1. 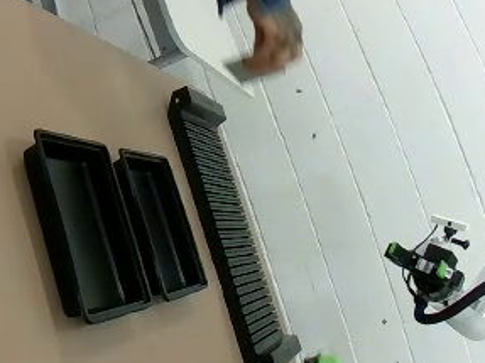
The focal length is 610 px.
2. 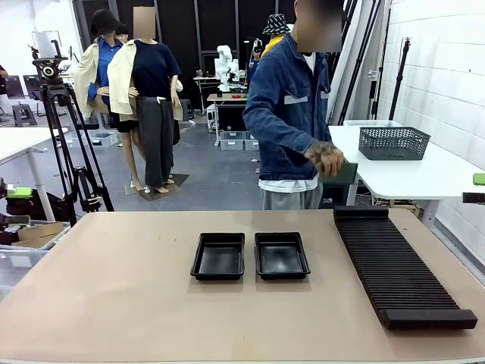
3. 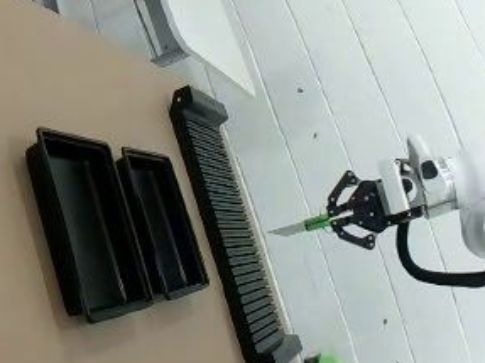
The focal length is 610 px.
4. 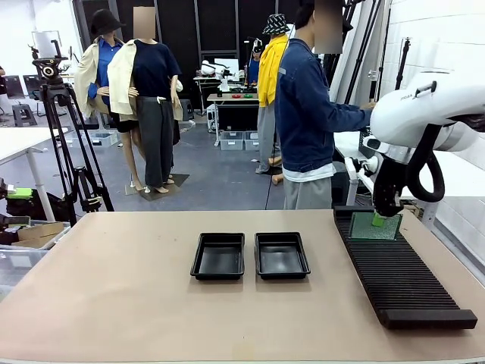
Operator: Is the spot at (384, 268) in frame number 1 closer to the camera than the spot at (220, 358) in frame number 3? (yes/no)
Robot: no
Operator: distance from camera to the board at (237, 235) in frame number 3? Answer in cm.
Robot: about 102.4 cm
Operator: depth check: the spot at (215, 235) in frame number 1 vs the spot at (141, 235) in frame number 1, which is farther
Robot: the spot at (215, 235) in frame number 1
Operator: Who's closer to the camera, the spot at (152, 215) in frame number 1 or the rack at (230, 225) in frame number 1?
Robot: the spot at (152, 215) in frame number 1
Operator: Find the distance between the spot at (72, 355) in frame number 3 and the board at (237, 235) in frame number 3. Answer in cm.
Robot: about 52.8 cm
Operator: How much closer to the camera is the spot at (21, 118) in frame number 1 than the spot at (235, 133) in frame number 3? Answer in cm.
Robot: 163.9 cm
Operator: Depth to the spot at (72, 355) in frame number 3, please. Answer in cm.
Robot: about 52.1 cm
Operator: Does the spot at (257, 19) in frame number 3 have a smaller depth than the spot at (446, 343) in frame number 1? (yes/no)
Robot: no
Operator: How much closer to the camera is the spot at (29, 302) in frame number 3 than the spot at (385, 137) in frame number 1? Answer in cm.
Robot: 153.6 cm
